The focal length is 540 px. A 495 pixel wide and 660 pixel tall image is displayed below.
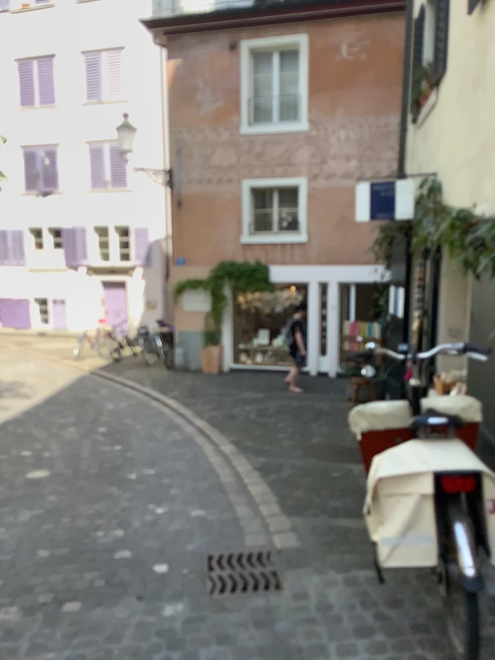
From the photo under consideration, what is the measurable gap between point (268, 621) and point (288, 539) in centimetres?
83

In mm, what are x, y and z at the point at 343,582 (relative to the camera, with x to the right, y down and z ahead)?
(460, 1241, 2621)

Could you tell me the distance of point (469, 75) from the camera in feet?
13.7

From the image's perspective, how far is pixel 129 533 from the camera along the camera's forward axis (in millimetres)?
3334

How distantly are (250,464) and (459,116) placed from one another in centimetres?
343

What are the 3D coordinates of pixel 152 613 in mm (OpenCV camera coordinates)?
(-438, 1296, 2441)

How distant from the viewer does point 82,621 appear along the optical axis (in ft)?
7.83

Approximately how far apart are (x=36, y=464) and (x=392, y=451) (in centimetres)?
387

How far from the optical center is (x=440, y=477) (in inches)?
72.8

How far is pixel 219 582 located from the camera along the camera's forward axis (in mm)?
2701

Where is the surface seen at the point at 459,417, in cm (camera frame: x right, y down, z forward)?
(81, 34, 206)

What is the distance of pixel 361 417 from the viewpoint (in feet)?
9.71

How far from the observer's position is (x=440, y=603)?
2348 millimetres

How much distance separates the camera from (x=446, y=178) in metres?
4.72

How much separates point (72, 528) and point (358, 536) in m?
1.79

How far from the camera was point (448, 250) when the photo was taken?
11.4 feet

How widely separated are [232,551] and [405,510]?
58.2 inches
